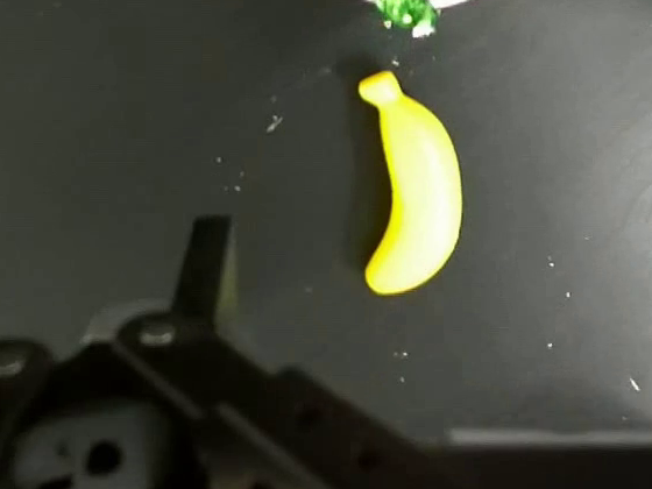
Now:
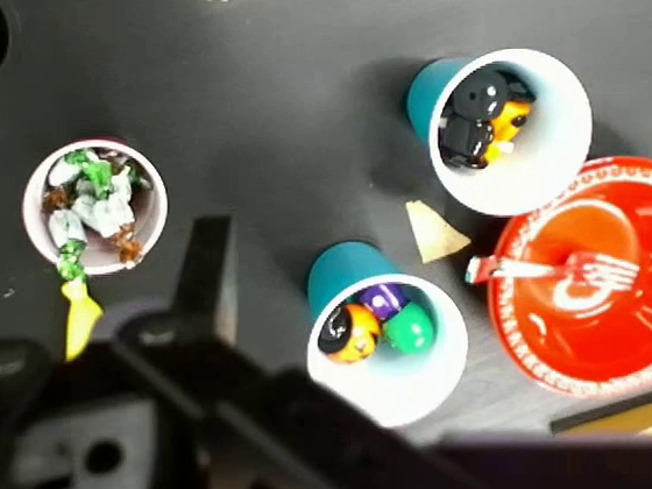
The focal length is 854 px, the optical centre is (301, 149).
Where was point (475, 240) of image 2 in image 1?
out of view
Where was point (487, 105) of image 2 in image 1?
out of view
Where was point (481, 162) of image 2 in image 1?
out of view
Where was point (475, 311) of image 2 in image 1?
out of view
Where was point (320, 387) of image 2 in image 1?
on the gripper
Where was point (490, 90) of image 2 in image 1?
out of view
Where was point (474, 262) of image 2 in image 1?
out of view
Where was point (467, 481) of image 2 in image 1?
on the gripper
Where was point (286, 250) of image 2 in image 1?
out of view
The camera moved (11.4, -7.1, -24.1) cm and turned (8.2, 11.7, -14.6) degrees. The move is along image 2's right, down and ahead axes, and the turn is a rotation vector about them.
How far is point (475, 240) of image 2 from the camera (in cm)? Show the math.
Same point in image 1: out of view, so can't triangulate
Estimated depth ≈ 63.6 cm
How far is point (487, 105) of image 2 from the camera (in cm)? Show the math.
Same point in image 1: out of view, so can't triangulate
Estimated depth ≈ 53.1 cm
